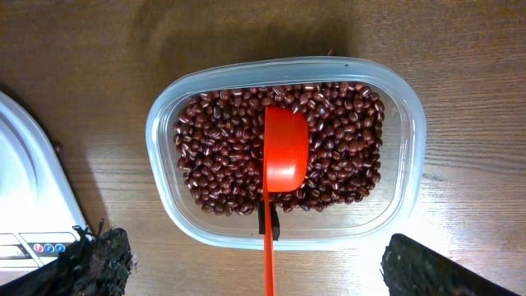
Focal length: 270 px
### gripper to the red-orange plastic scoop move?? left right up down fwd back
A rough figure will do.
15 millimetres to the right, 1 millimetre up, 78 millimetres forward

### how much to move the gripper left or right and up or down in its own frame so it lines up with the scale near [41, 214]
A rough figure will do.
222 millimetres to the left / 101 millimetres down

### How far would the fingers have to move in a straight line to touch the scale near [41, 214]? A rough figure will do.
about 282 millimetres

